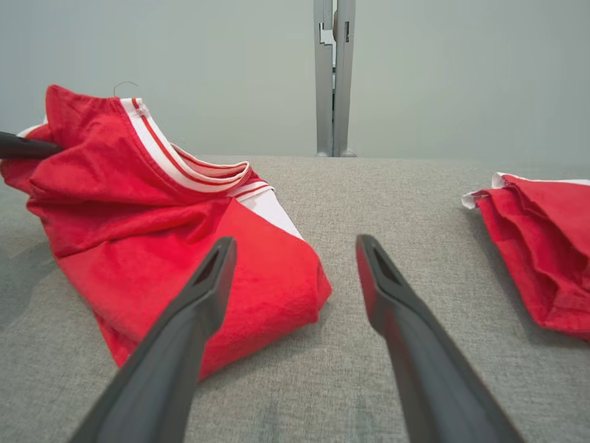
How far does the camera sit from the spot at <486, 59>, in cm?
52.1 cm
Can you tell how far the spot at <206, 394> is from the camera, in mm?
152 mm
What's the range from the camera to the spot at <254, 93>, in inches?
23.5 in
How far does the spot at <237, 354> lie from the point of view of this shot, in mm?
151 mm
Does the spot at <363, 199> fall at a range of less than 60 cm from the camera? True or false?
True
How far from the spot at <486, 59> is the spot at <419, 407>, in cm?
63.5 cm
